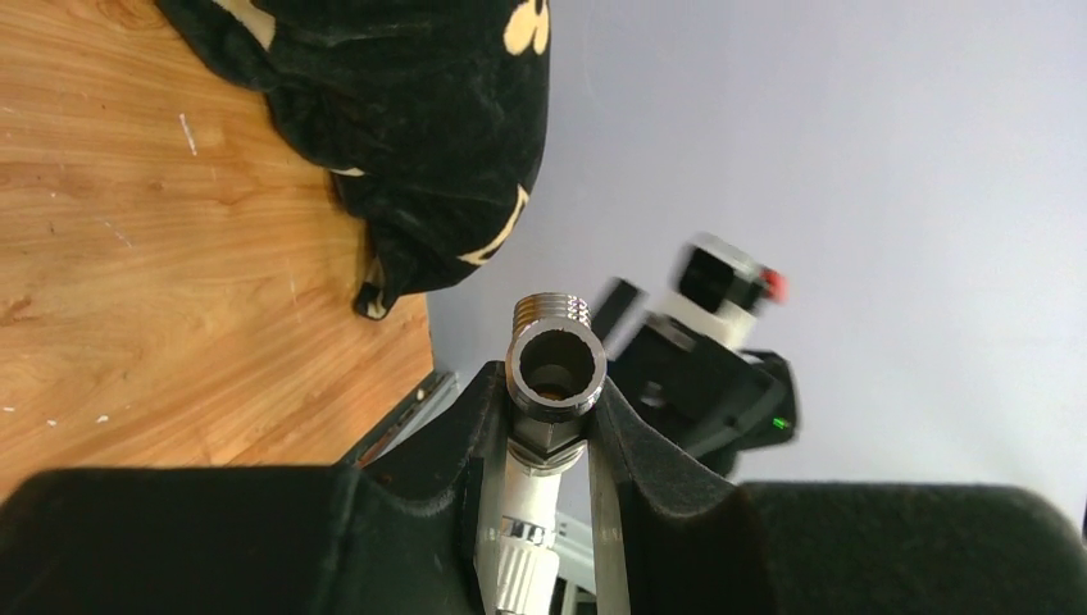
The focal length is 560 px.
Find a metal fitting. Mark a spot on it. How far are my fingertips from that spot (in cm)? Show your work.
Where the fingertips would meet: at (550, 382), depth ≈ 14.9 cm
Metal fitting: at (556, 359), depth ≈ 13.5 cm
Forward = object depth - fingertip depth = 13.5 - 14.9 = -1.4 cm
Right of the fingertips ≈ 0.2 cm
Down from the fingertips ≈ -0.7 cm
Distance = √(forward² + right² + down²) = √((-1.4)² + 0.2² + (-0.7)²) = 1.6 cm
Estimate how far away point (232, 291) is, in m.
0.400
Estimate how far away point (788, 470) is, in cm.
83.8
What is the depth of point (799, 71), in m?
0.700
